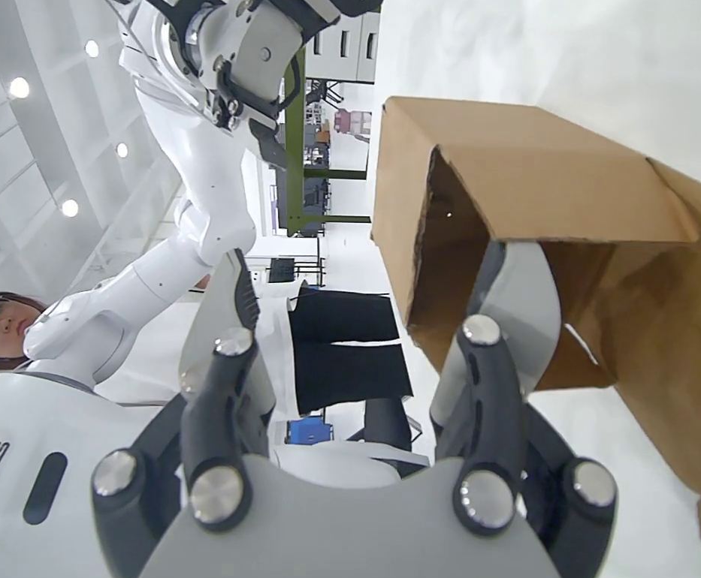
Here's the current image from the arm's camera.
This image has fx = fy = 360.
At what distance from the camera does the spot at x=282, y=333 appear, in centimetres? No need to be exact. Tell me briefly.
Seen from the camera, the spot at x=282, y=333 lies at a depth of 88 centimetres.

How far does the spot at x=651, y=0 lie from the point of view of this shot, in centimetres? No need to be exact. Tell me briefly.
The camera is separated from the spot at x=651, y=0 by 10 centimetres.

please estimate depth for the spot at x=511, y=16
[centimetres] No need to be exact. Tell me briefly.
The spot at x=511, y=16 sits 18 centimetres from the camera.

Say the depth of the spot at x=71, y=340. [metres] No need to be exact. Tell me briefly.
The spot at x=71, y=340 lies at roughly 0.54 metres from the camera.

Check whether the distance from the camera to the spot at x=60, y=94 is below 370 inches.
Yes.

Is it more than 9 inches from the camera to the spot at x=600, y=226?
No.

